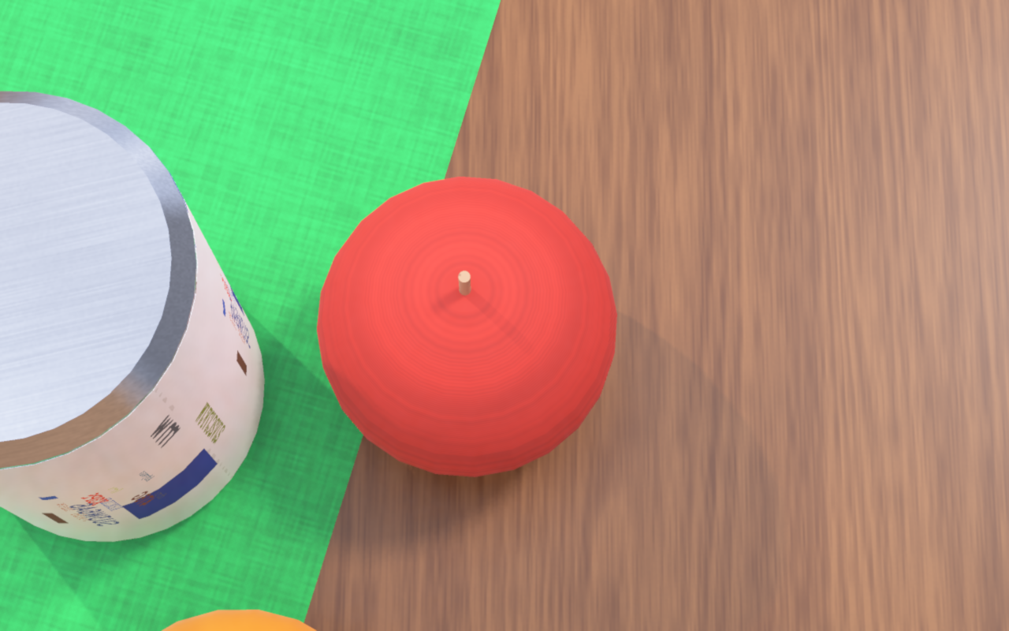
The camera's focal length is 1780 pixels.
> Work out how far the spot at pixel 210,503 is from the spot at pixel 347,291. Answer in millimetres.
Approximately 75 millimetres.
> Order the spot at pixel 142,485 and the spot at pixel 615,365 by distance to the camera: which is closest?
The spot at pixel 142,485.
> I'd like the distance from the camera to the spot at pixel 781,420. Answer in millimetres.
Approximately 437 millimetres.
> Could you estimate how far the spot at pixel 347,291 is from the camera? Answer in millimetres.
Approximately 390 millimetres.
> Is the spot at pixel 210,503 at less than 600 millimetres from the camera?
Yes.
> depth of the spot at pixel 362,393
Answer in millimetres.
Approximately 389 millimetres.
